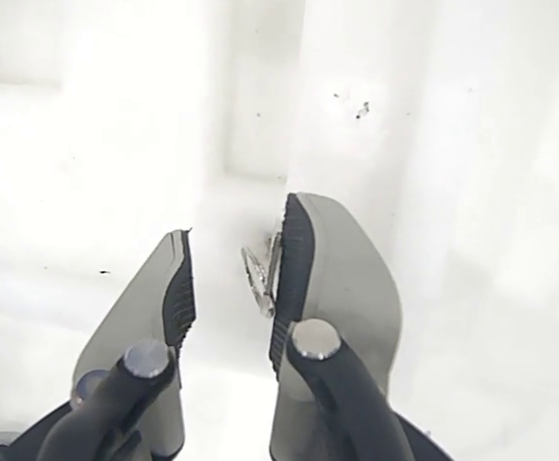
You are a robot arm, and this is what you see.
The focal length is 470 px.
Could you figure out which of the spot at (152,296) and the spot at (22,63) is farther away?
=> The spot at (22,63)
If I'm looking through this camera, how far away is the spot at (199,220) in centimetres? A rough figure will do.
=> About 14 cm
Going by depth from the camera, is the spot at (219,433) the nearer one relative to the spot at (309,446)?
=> No
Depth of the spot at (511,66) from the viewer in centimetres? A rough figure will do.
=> About 14 cm
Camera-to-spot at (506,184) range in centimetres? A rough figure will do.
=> About 16 cm
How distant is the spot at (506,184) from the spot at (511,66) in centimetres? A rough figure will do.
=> About 4 cm
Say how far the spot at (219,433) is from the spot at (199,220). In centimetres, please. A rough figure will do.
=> About 12 cm
